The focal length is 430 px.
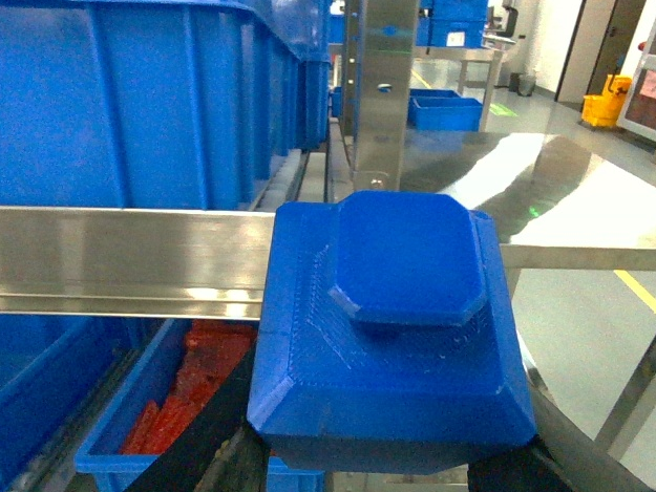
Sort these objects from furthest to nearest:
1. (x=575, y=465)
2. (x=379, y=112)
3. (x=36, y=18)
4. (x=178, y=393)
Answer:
(x=178, y=393), (x=379, y=112), (x=36, y=18), (x=575, y=465)

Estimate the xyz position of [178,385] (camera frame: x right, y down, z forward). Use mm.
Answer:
(-296, 279, 841)

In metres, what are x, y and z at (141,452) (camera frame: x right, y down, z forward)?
(-0.292, 0.324, 0.658)

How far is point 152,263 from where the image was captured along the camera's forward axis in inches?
13.49

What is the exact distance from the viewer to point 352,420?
0.209ft

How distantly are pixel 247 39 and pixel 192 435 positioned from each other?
1.038ft

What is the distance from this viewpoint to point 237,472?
0.203 ft

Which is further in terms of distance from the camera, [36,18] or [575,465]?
[36,18]

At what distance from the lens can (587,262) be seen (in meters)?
0.58

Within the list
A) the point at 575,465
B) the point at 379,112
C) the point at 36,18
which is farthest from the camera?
the point at 379,112

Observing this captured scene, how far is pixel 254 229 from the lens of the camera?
0.33 meters

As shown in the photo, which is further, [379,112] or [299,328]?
[379,112]

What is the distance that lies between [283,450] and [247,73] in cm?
31.2

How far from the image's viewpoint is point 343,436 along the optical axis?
66mm

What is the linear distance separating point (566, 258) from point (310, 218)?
1.983 ft

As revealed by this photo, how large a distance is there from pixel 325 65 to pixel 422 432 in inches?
31.80

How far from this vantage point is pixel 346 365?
6.2 cm

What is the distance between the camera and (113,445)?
0.64 meters

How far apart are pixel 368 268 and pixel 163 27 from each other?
29.5 centimetres

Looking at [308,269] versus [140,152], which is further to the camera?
[140,152]

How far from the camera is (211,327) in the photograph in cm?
95.8

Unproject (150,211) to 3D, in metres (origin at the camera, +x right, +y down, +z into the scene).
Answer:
(-0.132, -0.026, 0.320)

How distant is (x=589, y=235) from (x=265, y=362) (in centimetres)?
67.5
